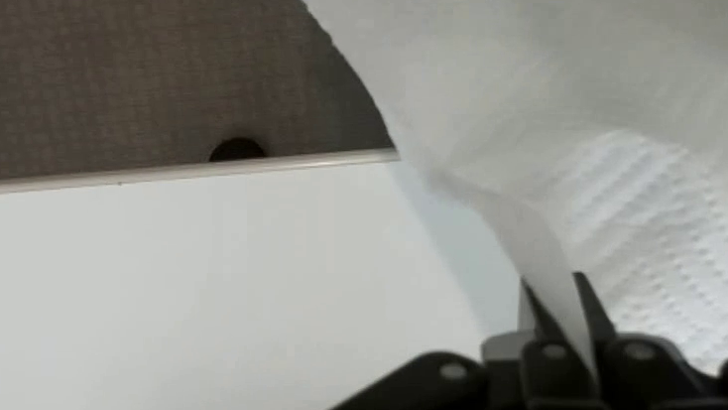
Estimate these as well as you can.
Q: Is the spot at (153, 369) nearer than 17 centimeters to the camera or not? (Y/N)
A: N
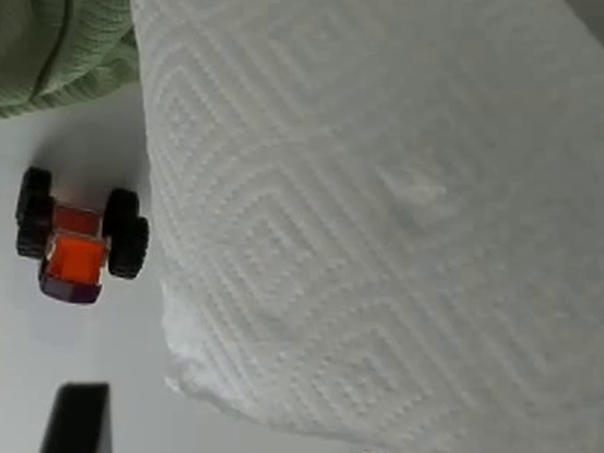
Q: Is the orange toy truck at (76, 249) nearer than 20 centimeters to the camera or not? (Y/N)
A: N
